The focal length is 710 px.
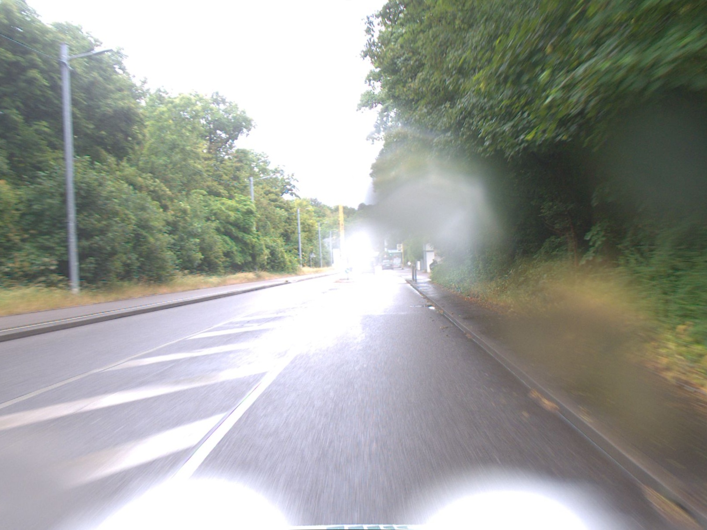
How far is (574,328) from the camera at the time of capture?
42.3ft

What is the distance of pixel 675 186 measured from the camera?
13.6 meters

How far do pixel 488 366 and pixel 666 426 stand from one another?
14.8 ft

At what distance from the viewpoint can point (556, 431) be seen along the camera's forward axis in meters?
6.61

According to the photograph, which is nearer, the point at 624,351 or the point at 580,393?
the point at 580,393

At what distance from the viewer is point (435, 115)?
2125 cm

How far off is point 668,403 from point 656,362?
6.34 ft

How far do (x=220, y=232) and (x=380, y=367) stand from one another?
46.3 meters

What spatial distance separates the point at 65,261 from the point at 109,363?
60.6 feet

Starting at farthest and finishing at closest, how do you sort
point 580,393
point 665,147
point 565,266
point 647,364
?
1. point 565,266
2. point 665,147
3. point 647,364
4. point 580,393

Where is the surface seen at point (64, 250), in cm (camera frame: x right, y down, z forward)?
(-1052, -50, 2582)

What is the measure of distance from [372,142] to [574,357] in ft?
145

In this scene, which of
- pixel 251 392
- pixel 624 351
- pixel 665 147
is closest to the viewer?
pixel 251 392

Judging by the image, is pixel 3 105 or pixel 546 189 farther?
pixel 3 105

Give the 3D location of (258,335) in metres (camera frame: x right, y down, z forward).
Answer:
(-1.98, 1.41, 14.83)

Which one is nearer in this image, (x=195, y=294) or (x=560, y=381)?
(x=560, y=381)

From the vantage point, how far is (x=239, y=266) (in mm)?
59626

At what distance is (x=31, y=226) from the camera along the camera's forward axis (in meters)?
25.4

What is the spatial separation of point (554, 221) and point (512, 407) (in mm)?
11587

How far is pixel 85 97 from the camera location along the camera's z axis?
30405 mm

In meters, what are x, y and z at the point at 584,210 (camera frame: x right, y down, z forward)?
(5.98, -1.34, 18.54)

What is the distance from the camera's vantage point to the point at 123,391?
844 centimetres

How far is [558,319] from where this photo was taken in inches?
554
